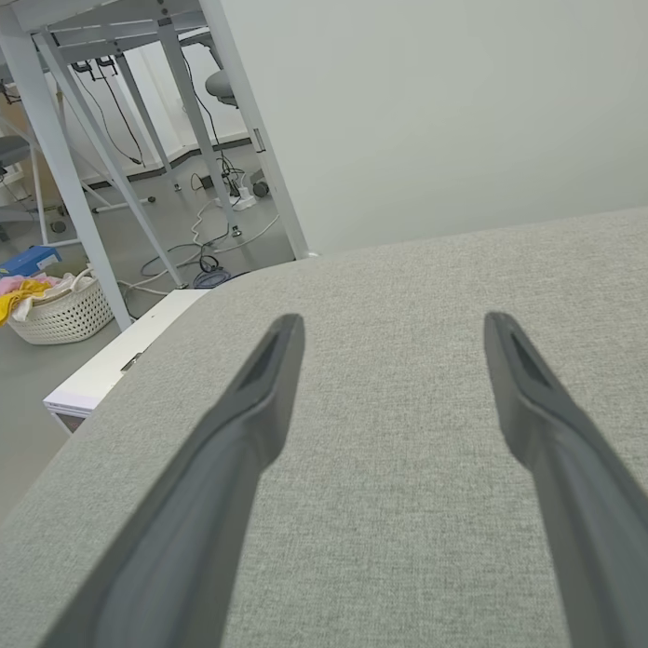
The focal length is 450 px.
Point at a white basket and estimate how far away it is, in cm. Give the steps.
Pixel: (66, 318)
Edge pixels: (52, 299), (69, 342)
Size in pixels = √((69 − 52)² + (342 − 299)²) = 46 px
Physical size ≈ 13.2 cm
Distance = focal length × physical size / size in pixels = 450 × 13.2 / 46 = 129.1 cm
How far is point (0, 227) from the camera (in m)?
2.47
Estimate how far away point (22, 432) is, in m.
1.03
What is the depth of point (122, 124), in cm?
251.0
